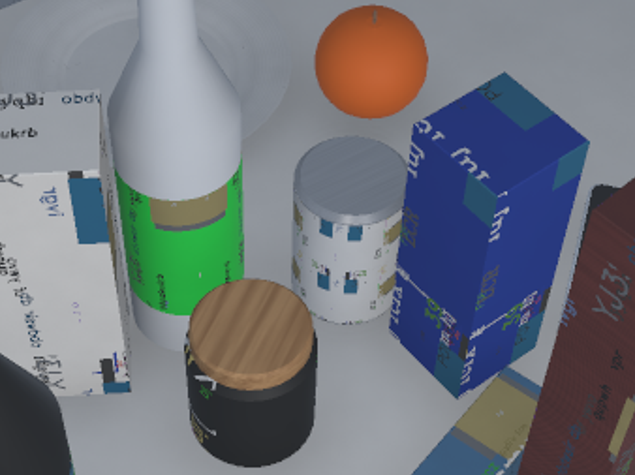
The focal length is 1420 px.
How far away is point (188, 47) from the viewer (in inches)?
30.15

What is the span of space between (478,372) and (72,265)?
0.889 feet

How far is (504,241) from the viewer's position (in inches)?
31.68

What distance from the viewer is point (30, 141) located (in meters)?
0.76

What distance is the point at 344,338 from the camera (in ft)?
3.10

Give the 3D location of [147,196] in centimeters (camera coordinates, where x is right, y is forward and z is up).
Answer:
(-9.8, 82.0, 2.4)

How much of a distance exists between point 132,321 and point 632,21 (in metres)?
0.48

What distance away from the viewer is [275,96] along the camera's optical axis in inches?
41.93

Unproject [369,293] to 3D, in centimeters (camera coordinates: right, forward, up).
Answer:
(3.4, 92.5, -3.7)

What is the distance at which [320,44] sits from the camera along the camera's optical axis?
1044 millimetres

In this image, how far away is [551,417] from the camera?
0.78 m

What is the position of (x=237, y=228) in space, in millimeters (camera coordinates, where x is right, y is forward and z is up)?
(-49, 873, 6)

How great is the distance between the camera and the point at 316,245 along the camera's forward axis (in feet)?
2.93

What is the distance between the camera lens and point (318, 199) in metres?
0.88
